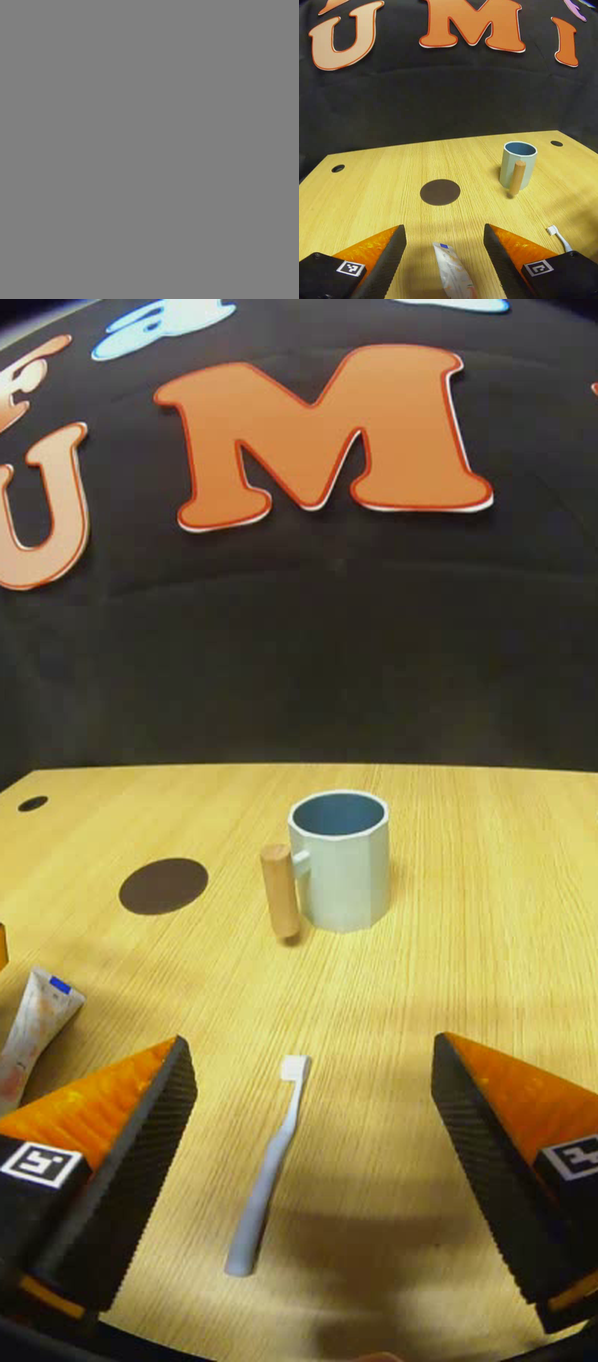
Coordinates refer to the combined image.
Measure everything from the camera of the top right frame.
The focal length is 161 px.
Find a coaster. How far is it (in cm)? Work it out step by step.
Position in the image: (440, 192)
Edges: (419, 192), (460, 192)
Span in pixels = 460 - 419 = 41 px
Actual span ≈ 8.2 cm
Distance = focal length · actual span / span in pixels = 161 · 8.2 / 41 = 32.2 cm
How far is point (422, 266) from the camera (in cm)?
17.6
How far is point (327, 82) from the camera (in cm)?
36.5
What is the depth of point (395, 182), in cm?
35.3
